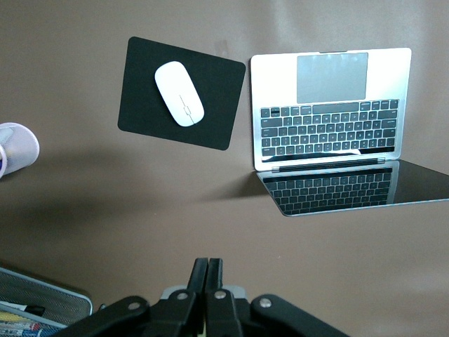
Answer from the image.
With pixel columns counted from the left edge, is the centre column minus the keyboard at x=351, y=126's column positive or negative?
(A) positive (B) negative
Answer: (B)
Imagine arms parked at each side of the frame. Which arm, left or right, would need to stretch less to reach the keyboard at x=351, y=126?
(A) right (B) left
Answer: (A)
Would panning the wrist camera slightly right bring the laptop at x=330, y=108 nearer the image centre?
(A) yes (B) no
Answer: (A)
